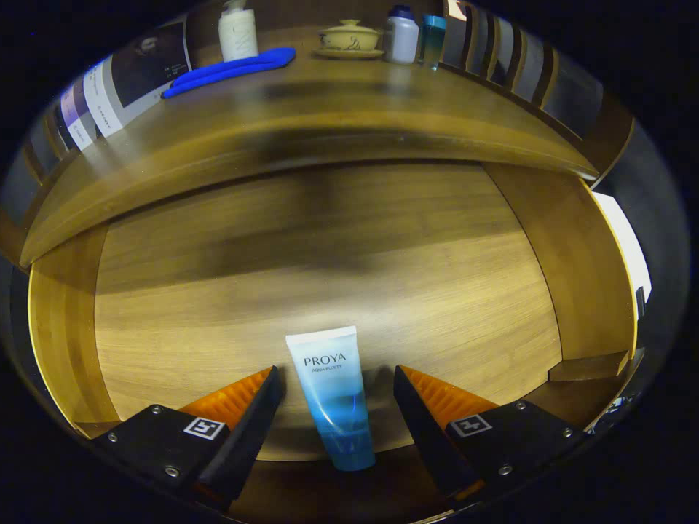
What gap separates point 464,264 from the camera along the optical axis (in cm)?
19.1

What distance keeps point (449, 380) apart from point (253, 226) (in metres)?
0.221

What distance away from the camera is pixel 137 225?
0.189 m

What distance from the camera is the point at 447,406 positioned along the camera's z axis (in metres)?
0.085

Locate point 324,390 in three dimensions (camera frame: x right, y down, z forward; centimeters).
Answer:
(-1.4, 8.5, 11.9)

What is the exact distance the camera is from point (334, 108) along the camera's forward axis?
95 millimetres

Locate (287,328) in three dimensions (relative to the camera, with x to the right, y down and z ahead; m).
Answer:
(-0.045, 0.056, 0.164)

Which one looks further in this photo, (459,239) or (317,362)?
(459,239)

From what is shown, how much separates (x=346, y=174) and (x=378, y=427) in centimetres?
26.2

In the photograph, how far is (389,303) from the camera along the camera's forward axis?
6.94 inches

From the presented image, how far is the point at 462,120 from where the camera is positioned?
0.333 ft

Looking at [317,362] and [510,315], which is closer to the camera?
[317,362]

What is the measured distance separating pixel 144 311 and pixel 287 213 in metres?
0.174

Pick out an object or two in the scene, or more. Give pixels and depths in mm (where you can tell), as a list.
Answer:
- white-to-blue tube (334, 397): 118 mm
- teal bottle (433, 40)
- saucer (350, 54)
- countertop (270, 137): 81 mm
- blue cloth (230, 71)
- white pump bottle (237, 33)

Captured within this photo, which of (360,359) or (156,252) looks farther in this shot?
(156,252)

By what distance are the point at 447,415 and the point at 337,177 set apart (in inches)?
9.31

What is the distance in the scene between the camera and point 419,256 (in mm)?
194

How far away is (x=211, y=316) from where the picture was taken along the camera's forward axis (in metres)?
0.161
